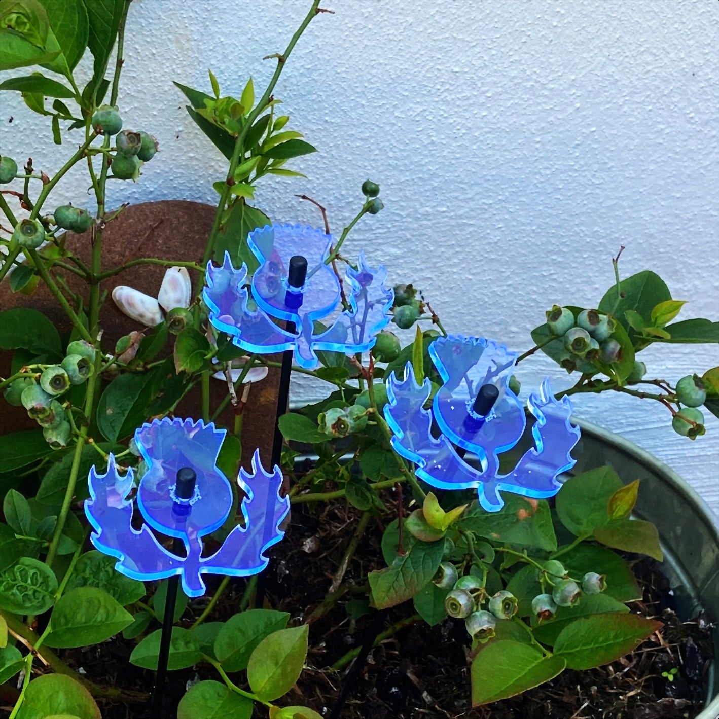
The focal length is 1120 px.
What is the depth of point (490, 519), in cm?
47.8
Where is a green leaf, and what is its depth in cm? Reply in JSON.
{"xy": [602, 638], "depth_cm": 46.9}
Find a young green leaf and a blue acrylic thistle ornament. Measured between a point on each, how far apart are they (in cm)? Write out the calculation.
Young green leaf: at (278, 662), depth ≈ 43.8 cm
Blue acrylic thistle ornament: at (187, 511), depth ≈ 40.4 cm
Offset in the image plane ≈ 7.1 cm
Depth offset = 43.8 - 40.4 = 3.4 cm
Distance = √(offset in the image plane² + depth offset²) = √(7.1² + 3.4²) = 7.9 cm
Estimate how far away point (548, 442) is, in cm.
43.6
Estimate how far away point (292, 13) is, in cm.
62.8
